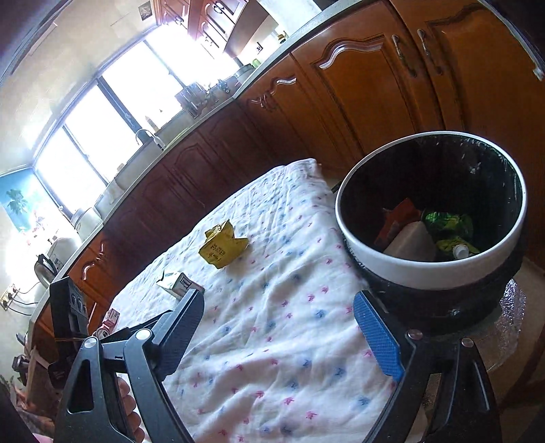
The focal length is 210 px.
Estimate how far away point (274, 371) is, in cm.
14.8
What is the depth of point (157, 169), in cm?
137.0
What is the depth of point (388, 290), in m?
0.152
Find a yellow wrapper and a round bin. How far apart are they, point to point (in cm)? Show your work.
Yellow wrapper: at (220, 248), depth ≈ 29.3 cm
Round bin: at (447, 171), depth ≈ 20.1 cm
Offset in the image plane ≈ 32.1 cm
Depth offset = 29.3 - 20.1 = 9.2 cm
Total distance = √(offset in the image plane² + depth offset²) = √(32.1² + 9.2²) = 33.4 cm
